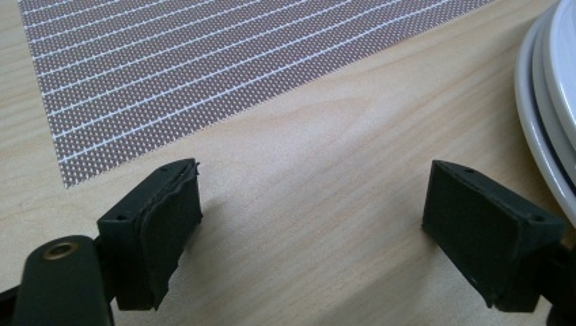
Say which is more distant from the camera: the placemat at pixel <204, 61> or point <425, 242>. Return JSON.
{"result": "placemat at pixel <204, 61>"}
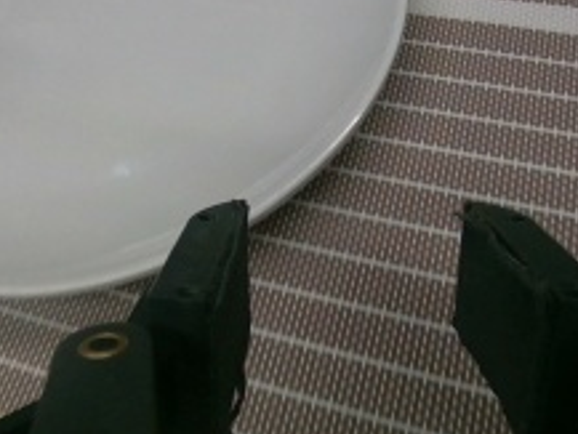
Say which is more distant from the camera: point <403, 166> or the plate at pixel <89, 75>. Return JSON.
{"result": "plate at pixel <89, 75>"}
